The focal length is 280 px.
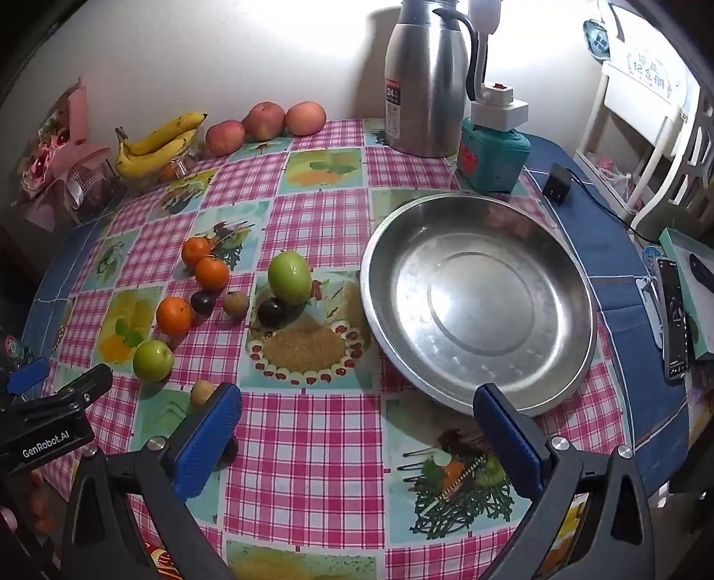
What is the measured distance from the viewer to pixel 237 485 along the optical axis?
0.537 ft

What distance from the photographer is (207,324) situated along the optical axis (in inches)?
9.57

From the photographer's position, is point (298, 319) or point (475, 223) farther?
point (475, 223)

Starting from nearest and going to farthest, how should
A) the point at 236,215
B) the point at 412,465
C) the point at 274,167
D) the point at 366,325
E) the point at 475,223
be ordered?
the point at 412,465 → the point at 366,325 → the point at 475,223 → the point at 236,215 → the point at 274,167

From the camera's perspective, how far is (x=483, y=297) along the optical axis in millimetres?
240

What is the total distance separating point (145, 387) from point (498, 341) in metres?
0.344

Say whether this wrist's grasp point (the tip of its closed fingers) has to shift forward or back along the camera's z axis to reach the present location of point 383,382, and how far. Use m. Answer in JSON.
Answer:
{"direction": "forward", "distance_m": 0.080}

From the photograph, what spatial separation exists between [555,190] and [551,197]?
16mm

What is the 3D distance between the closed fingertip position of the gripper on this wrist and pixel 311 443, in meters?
0.093

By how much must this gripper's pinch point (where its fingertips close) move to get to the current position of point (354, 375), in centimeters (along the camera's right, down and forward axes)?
(-0.2, 1.8, 8.3)

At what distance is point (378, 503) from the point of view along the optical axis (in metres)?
0.155

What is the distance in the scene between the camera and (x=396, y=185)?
32.3 centimetres

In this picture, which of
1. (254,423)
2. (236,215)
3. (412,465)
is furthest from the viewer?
(236,215)

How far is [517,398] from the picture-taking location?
7.11 inches

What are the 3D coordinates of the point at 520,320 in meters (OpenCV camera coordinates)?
(0.156, 0.012, 0.226)

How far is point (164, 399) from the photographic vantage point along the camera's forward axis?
0.204 m

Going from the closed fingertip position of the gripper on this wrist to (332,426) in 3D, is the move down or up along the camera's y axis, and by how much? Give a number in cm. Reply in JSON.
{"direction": "down", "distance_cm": 5.4}

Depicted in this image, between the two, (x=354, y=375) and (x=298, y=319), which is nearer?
(x=354, y=375)

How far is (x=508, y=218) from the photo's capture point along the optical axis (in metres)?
0.259

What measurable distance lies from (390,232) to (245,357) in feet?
0.573

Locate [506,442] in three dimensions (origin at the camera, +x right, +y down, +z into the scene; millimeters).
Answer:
(51, 46, 73)

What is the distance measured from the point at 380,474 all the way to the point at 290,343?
0.427 feet

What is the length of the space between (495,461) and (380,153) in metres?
0.410

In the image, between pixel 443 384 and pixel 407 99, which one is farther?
pixel 407 99

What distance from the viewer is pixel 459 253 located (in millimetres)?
267

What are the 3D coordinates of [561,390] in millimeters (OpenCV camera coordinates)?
(160, 65, 161)

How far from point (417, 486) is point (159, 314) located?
0.865 feet
